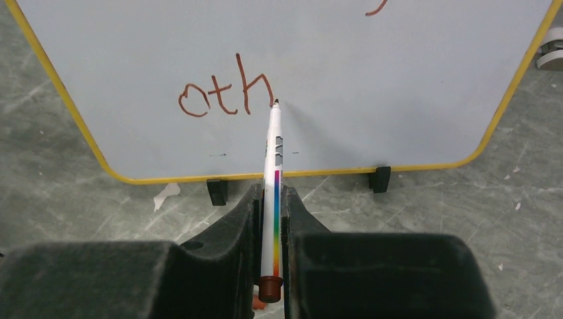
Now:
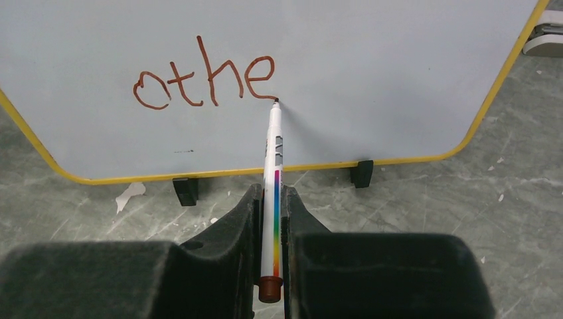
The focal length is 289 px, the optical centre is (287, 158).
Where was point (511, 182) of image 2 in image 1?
[528, 191]
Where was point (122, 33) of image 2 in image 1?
[174, 51]
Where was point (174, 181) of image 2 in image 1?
[208, 181]
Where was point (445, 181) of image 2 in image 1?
[461, 189]
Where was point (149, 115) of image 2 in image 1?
[189, 122]
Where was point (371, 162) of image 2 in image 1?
[388, 168]
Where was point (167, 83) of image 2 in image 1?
[208, 94]
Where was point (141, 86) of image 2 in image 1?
[185, 96]
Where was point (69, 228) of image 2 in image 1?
[112, 224]
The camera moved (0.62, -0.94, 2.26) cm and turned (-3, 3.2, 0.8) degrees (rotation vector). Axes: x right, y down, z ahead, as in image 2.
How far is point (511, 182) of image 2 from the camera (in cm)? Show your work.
In image 1: (528, 191)
Lens distortion: small
Corrected for the turn = (528, 191) rotated by (3, -3.2, -0.8) degrees = (501, 172)
Disparity in x = 501 - 511 = -10 px
Pixels from centre = 501 - 287 = 214 px
Depth = (focal length * move right - pixels from centre * move ahead) / disparity = (289 * 0.62 - 214 * 2.26) / (-10) = (179.18 - 483.64) / (-10) = -304.46 / (-10) = 30.4 cm
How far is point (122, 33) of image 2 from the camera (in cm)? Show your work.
In image 1: (174, 51)
Lens distortion: small
Corrected for the turn = (174, 51) rotated by (3, -3.2, -0.8) degrees = (151, 32)
Disparity in x = 151 - 122 = 29 px
Pixels from centre = 151 - 287 = -136 px
Depth = (focal length * move right - pixels from centre * move ahead) / disparity = (289 * 0.62 - (-136) * 2.26) / 29 = (179.18 - (-307.36)) / 29 = 486.54 / 29 = 16.8 cm
